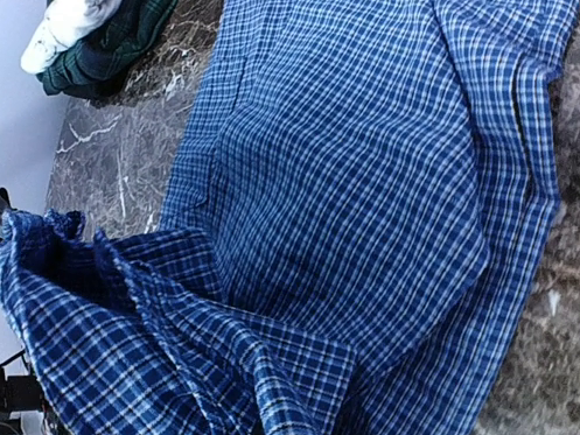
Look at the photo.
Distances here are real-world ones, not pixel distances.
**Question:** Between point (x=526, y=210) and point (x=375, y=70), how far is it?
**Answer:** 3.8 in.

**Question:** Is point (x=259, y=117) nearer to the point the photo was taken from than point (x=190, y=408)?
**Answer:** No.

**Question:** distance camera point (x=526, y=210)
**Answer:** 5.7 in.

